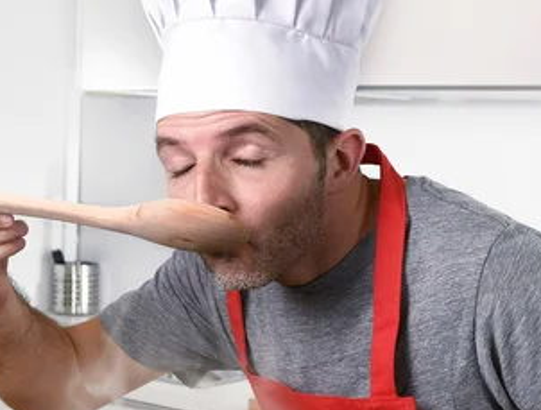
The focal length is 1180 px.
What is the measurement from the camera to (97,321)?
1318mm

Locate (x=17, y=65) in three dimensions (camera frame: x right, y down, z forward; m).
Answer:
(-0.61, -0.34, 2.93)

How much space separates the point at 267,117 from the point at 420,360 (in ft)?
0.90

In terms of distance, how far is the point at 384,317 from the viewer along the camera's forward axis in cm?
111

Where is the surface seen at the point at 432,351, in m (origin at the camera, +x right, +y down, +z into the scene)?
(0.15, 0.14, 1.11)

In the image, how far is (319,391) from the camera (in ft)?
3.82

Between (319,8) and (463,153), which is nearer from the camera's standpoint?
(319,8)

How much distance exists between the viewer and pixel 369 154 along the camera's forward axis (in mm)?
1246

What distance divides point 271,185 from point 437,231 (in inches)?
8.1

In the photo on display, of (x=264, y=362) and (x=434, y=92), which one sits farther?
(x=434, y=92)

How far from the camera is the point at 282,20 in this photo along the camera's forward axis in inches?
44.1

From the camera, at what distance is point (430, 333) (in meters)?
1.11

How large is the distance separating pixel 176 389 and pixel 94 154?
35.3 inches

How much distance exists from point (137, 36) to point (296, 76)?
1709 mm

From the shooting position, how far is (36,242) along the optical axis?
119 inches

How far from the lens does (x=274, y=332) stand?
1201mm

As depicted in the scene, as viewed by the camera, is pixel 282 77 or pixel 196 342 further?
pixel 196 342

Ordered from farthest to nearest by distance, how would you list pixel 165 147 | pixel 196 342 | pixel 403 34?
pixel 403 34
pixel 196 342
pixel 165 147

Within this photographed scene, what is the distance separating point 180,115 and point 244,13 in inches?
4.7

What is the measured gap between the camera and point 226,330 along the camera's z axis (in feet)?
4.20

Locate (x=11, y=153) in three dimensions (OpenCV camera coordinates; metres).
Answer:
(-0.63, -0.13, 2.95)

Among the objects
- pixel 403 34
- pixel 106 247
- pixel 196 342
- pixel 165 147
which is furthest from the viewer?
pixel 106 247

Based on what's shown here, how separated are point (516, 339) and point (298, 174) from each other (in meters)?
0.25
